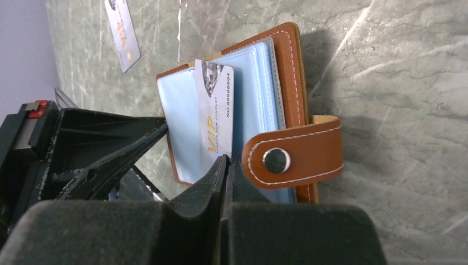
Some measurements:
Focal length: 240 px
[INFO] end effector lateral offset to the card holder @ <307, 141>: right by 32 millimeters
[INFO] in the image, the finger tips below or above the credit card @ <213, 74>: below
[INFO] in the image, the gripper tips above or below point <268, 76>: below
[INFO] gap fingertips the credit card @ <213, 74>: 53 millimeters
